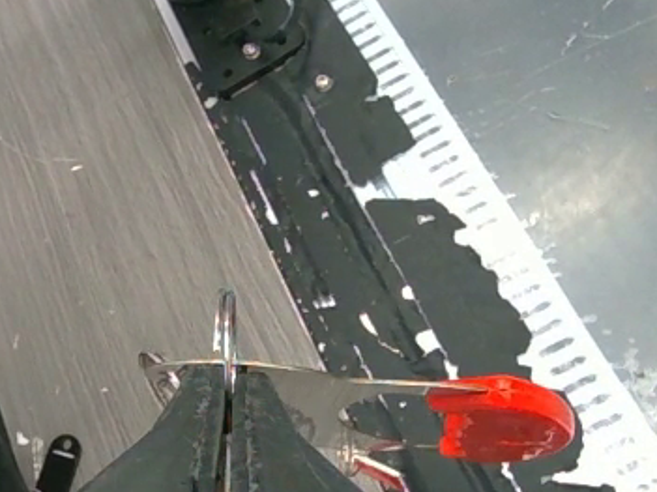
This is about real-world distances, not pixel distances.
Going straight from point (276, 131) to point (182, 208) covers 3.0 inches.
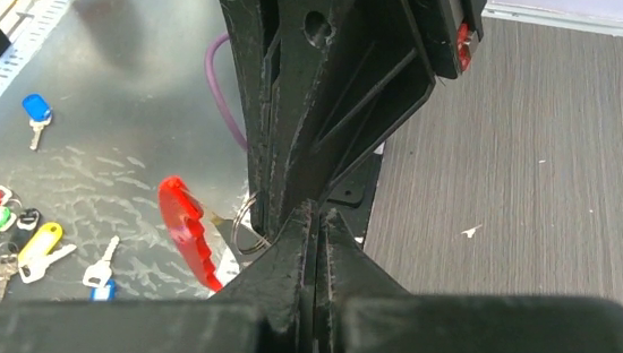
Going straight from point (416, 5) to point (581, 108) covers 19.7 inches.
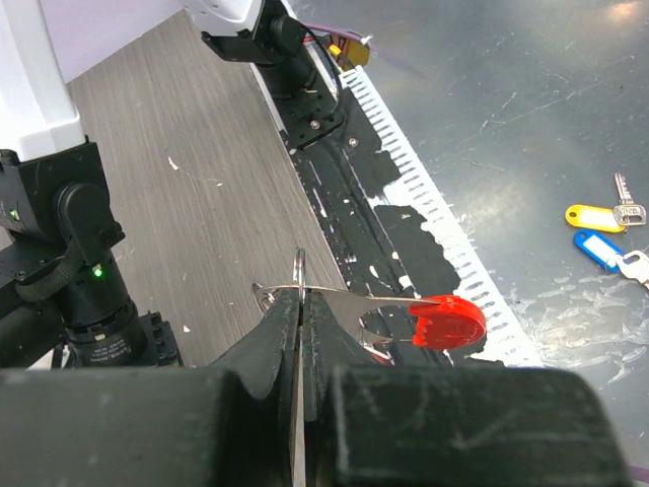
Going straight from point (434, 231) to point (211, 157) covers 12.1 inches.
